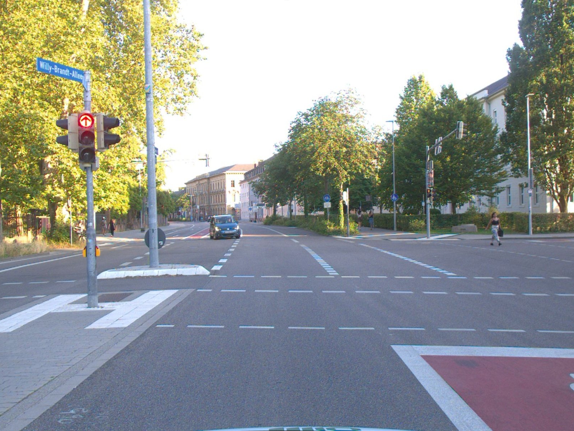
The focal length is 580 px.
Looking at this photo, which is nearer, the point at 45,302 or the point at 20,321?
the point at 20,321

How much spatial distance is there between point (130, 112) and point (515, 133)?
29.8 m

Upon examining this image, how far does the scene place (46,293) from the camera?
12.5 meters

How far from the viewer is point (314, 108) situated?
50.5m

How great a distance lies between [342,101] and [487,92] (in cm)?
2922

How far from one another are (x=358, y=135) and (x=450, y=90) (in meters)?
8.29

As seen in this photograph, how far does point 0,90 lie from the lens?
27.2m

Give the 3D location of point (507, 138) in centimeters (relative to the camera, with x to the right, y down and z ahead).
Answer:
(1690, -565, 4444)

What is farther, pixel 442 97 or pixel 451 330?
pixel 442 97

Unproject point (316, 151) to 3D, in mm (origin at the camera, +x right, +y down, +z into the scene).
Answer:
(2264, -4707, 44512)

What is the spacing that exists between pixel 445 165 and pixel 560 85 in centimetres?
967

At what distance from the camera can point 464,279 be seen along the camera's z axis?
1450cm

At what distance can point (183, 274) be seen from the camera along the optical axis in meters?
15.3

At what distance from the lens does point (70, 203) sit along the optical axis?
36024 millimetres

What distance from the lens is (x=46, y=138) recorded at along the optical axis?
27.0m

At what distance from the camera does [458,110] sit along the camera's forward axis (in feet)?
155

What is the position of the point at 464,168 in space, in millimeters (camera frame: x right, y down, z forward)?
(13510, -3359, 44117)

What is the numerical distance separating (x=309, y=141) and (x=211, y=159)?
25.0 feet

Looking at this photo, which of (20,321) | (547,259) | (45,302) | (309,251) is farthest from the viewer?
(309,251)

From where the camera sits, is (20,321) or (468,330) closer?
(468,330)

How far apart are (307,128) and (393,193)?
892 centimetres

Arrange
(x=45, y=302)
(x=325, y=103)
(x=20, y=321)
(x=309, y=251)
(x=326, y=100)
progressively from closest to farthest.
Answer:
(x=20, y=321)
(x=45, y=302)
(x=309, y=251)
(x=325, y=103)
(x=326, y=100)

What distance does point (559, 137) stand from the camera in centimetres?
3925
